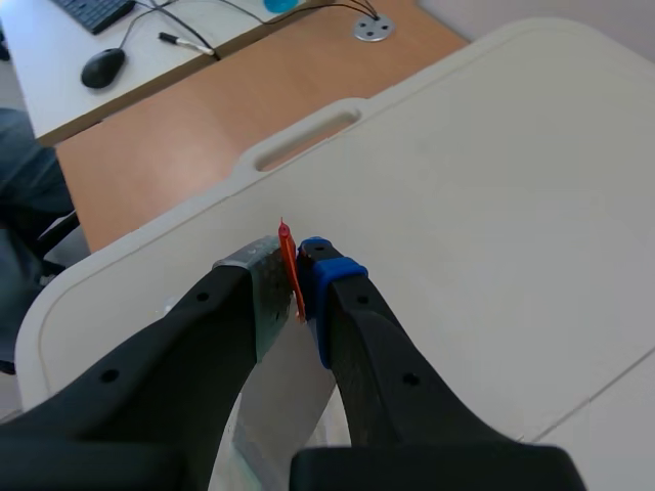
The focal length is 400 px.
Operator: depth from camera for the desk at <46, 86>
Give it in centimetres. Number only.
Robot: 77.2
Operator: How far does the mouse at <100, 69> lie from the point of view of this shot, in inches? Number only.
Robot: 29.0
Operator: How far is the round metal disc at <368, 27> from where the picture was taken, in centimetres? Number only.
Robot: 73.2
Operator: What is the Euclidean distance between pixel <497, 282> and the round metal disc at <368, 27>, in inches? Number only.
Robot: 25.0
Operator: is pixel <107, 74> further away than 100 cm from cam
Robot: No.
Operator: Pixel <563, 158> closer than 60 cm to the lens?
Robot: Yes.
